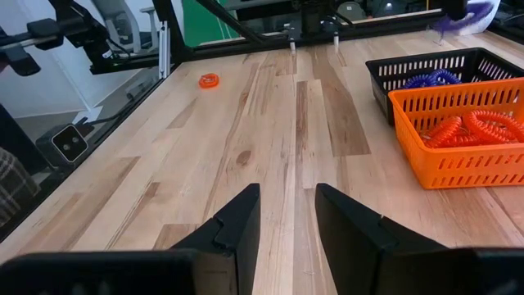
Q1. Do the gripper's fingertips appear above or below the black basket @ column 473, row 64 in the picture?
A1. Below

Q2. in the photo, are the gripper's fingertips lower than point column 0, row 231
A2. No

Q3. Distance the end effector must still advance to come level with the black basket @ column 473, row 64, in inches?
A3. 11 in

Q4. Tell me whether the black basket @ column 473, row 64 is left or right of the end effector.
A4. Right

